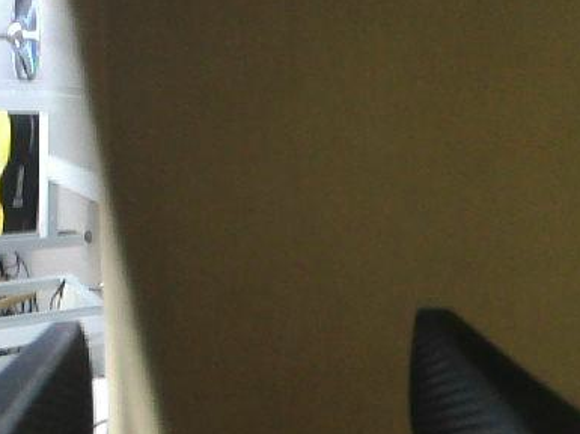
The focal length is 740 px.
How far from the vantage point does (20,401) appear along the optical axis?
3.52 inches

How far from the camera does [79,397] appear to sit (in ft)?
0.368

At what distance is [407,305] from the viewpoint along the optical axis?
183 mm

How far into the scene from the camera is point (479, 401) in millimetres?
94

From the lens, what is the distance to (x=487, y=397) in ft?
0.302

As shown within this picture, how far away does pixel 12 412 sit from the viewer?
8.7 centimetres

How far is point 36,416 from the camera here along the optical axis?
0.094 metres

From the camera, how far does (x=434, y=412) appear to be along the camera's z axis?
0.364 feet
